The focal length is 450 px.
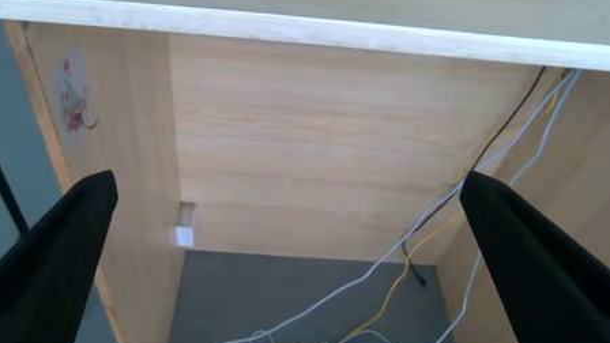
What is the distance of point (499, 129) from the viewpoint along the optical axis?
1.074 m

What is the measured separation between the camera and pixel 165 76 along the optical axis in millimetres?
873

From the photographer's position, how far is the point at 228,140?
3.466 feet

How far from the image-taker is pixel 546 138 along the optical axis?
100.6 cm

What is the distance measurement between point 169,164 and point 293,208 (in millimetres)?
383

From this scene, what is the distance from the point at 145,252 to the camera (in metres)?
0.781

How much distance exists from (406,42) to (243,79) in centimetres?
70.0

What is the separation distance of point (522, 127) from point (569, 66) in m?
0.819

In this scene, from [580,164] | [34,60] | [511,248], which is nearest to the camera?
[511,248]

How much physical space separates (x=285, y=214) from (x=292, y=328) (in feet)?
1.031

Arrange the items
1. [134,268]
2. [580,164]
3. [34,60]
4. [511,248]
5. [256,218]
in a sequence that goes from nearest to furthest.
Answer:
1. [511,248]
2. [34,60]
3. [134,268]
4. [580,164]
5. [256,218]

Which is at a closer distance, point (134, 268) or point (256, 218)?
point (134, 268)

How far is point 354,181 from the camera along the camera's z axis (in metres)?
1.168

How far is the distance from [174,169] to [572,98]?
2.750 ft

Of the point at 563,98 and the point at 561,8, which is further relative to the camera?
the point at 563,98

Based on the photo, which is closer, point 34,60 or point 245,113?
point 34,60

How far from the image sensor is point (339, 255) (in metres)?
1.389

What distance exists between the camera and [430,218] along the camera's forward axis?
1.278 meters

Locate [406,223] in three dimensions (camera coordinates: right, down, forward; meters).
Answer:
(0.282, 0.150, 1.298)

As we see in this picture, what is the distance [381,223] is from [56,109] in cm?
104.3

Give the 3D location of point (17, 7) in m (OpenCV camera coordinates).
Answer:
(-0.165, -0.094, 0.253)

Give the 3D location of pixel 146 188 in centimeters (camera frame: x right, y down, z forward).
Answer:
(-27.2, 3.0, 76.1)

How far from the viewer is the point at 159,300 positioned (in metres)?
0.974
